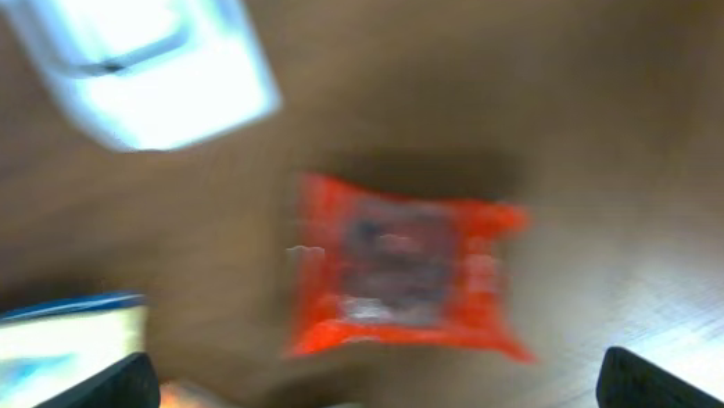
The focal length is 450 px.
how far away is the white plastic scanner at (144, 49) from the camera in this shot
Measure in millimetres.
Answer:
295 millimetres
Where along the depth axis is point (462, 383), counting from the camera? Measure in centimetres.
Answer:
27.8 centimetres
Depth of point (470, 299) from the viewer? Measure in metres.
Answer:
0.283 metres
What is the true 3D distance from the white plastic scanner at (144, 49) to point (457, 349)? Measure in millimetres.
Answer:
275 millimetres
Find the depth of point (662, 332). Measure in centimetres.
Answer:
28.2 centimetres
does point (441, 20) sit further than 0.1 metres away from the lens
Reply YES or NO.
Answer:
YES
